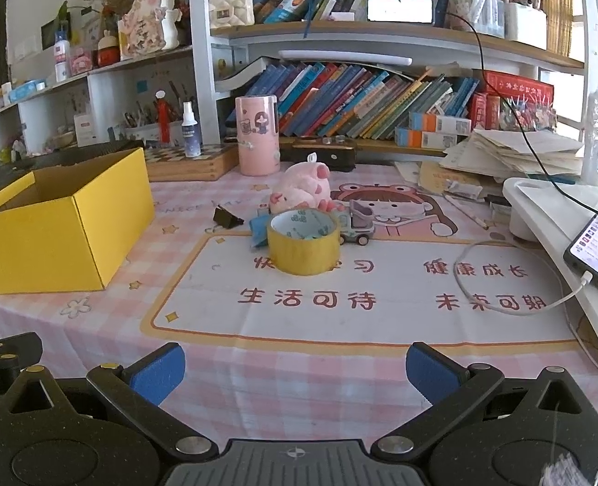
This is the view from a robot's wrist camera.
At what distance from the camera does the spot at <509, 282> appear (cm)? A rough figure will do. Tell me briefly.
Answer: Roughly 34 cm.
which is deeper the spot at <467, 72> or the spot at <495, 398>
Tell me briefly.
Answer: The spot at <467, 72>, I'd say.
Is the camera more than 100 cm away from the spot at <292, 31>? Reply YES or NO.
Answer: NO
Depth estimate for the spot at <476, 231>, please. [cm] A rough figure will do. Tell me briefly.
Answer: Around 45 cm.
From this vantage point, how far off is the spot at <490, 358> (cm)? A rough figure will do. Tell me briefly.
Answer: 25 cm from the camera.
